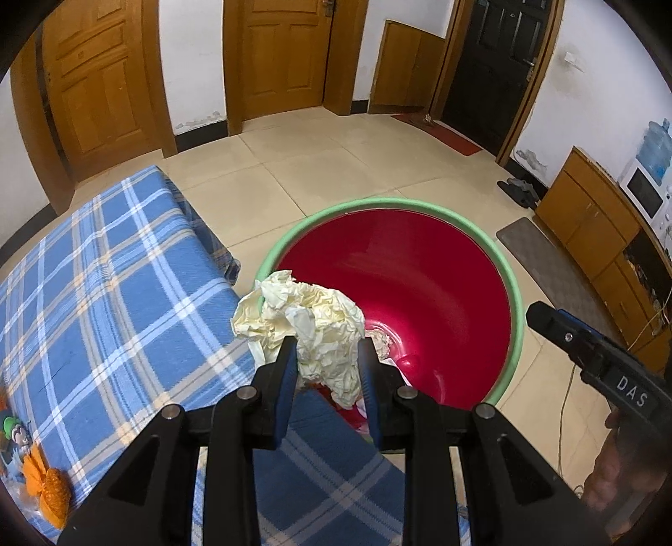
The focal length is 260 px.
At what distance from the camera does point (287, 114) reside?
65.82 inches

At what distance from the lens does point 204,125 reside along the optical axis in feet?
4.093

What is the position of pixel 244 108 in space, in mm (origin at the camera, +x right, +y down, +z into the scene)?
(-631, -1211, 1478)

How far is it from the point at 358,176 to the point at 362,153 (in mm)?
262

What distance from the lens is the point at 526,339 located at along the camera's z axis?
0.768m

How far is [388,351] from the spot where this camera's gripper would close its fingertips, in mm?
285

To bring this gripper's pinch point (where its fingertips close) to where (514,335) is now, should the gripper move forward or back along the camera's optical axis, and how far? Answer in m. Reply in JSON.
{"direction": "forward", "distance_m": 0.053}

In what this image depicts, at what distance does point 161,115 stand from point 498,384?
173.5 cm

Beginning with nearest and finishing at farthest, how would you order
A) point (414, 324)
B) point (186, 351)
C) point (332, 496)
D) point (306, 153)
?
point (332, 496)
point (186, 351)
point (414, 324)
point (306, 153)

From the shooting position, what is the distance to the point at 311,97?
68.03 inches

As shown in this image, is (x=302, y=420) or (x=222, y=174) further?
(x=222, y=174)

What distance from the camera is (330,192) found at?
112.8 cm

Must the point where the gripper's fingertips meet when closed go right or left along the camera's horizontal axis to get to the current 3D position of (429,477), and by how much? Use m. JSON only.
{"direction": "right", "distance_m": 0.022}

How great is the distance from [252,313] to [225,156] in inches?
56.87

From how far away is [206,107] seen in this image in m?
1.161

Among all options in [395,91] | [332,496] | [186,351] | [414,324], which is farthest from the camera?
[395,91]

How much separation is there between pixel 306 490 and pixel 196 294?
0.455 feet

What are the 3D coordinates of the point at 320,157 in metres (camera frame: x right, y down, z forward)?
(-0.070, -0.660, 1.308)

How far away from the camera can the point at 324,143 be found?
1419 mm

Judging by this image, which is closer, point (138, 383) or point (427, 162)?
point (138, 383)

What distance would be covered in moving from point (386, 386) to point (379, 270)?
11.16 inches

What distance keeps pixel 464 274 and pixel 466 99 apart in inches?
97.57

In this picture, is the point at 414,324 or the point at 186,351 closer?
the point at 186,351

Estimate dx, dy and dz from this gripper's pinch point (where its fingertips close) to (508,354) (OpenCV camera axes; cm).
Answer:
(15.3, 3.2, 4.9)

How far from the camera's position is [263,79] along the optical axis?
4.535 ft

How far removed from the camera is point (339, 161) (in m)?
1.301

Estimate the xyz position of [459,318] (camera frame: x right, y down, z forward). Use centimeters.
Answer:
(15.8, 5.1, 29.2)
